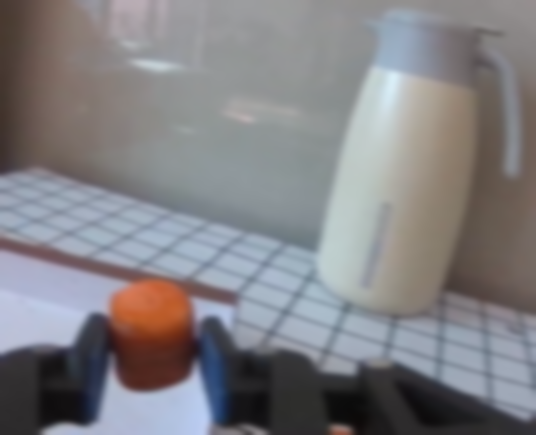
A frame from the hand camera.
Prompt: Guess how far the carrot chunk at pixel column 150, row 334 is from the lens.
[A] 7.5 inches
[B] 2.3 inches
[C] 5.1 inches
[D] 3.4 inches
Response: C

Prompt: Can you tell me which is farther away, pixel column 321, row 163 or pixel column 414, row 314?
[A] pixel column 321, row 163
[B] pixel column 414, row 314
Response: A

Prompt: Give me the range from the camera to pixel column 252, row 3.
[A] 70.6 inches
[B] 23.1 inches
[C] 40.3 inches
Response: B

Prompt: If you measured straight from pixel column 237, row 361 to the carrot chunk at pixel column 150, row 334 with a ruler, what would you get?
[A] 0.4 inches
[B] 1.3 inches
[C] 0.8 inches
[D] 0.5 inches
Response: B

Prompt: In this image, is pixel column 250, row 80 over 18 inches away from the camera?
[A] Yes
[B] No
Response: A

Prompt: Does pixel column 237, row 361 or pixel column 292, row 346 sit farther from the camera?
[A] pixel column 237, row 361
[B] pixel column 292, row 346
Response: B

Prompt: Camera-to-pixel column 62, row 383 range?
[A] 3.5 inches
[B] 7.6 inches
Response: A

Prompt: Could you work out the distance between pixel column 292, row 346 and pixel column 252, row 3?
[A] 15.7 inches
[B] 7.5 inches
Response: A

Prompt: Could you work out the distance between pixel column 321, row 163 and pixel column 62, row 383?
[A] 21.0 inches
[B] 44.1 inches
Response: A

